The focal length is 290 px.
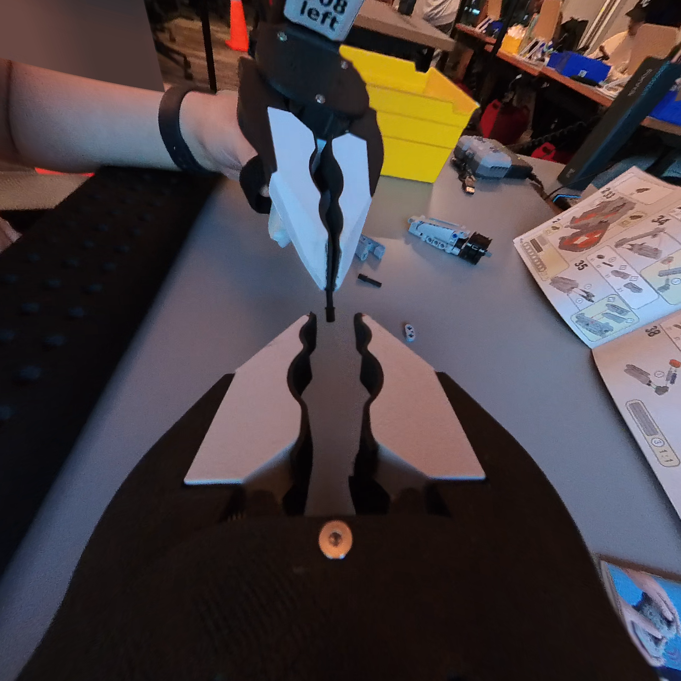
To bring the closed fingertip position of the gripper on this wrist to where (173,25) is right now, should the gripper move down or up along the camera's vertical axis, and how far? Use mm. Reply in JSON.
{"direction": "up", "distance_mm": 4138}

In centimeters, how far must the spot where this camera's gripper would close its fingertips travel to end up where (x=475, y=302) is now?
19.0

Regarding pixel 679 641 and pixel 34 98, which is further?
pixel 34 98

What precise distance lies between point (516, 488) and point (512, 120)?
4.163 meters

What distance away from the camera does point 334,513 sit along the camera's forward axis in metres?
0.152

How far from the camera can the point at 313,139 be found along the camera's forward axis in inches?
6.42

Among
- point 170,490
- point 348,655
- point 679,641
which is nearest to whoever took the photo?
point 348,655

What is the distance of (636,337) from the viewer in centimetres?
24.0

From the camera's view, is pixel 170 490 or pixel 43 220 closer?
pixel 170 490

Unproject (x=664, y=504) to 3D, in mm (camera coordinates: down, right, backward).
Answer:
(107, 212, -187)

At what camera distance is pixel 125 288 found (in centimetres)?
19.3

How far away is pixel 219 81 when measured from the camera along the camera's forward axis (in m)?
2.776

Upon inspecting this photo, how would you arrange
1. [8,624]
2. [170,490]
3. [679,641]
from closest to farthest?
[170,490]
[8,624]
[679,641]

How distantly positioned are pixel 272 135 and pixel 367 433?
160 mm

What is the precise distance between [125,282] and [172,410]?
0.321ft

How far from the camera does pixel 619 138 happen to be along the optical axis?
19.01 inches

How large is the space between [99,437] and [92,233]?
0.155 m

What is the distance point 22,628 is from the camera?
0.358 feet

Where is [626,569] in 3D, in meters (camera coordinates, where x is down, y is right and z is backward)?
(0.125, 0.156, -0.155)

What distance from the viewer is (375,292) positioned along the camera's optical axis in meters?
0.265

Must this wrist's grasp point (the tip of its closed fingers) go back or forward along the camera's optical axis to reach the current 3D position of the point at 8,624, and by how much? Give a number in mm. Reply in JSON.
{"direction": "back", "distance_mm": 44}

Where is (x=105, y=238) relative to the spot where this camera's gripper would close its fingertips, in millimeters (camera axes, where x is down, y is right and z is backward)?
(-63, -174, -61)

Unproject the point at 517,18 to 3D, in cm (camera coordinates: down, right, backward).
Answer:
(-343.4, 188.4, -304.4)

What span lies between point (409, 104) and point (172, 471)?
1.460 ft

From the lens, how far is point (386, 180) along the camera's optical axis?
1.380 ft

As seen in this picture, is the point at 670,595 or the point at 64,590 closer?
the point at 64,590

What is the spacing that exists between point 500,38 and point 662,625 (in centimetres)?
349.2
